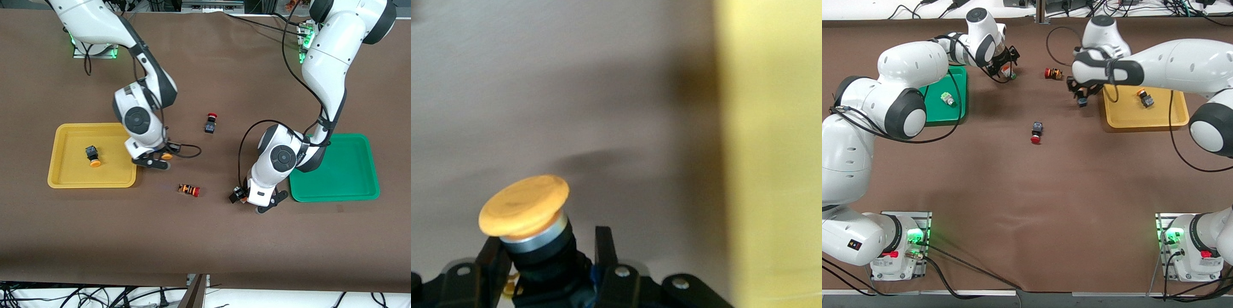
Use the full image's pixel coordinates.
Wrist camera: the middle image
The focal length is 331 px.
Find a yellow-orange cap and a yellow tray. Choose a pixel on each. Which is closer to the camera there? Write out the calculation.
Yellow-orange cap: at (525, 205), depth ~ 13.6 cm
Yellow tray: at (787, 134), depth ~ 19.5 cm
Comparison: 13.6 < 19.5
Answer: yellow-orange cap
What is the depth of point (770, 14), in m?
0.179
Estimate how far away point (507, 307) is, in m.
0.230
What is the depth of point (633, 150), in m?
0.200
